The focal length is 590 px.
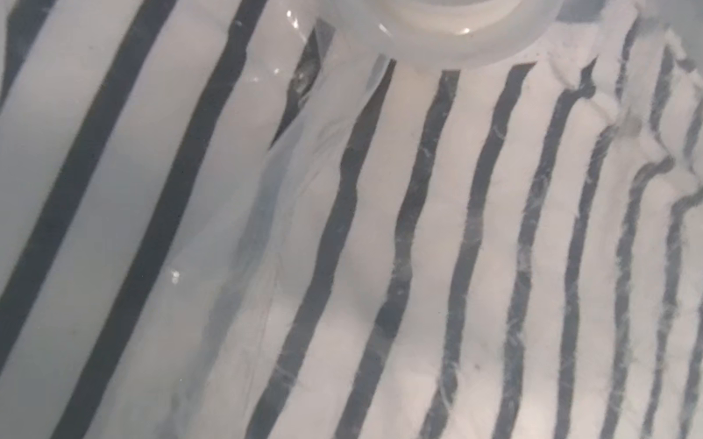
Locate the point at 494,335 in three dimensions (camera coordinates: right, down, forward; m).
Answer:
(0.041, 0.032, 0.171)

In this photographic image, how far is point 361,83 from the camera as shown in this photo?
157 mm

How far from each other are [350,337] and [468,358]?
37mm

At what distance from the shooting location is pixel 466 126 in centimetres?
17.1

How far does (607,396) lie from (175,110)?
154 millimetres

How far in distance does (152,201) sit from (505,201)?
101mm

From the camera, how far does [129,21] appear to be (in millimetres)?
134

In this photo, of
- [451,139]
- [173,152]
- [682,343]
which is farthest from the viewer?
[682,343]

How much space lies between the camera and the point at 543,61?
0.613ft

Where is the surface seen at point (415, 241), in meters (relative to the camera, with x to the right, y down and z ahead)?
(0.017, 0.006, 0.164)

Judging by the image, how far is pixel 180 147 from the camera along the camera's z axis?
0.140m

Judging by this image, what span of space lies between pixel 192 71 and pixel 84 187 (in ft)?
0.118

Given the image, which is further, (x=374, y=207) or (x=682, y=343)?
(x=682, y=343)

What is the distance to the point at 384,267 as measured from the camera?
0.159 metres

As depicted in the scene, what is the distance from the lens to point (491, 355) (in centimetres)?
16.9

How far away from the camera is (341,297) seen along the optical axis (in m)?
0.153

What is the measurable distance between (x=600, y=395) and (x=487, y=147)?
3.27 inches

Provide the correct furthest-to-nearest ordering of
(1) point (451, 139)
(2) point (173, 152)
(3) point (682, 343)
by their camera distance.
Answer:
(3) point (682, 343) > (1) point (451, 139) > (2) point (173, 152)

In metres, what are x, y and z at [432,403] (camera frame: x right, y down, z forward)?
(0.022, 0.047, 0.159)

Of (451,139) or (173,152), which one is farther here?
(451,139)

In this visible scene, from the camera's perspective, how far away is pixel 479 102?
0.561ft

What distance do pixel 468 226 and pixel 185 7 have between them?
0.093 m
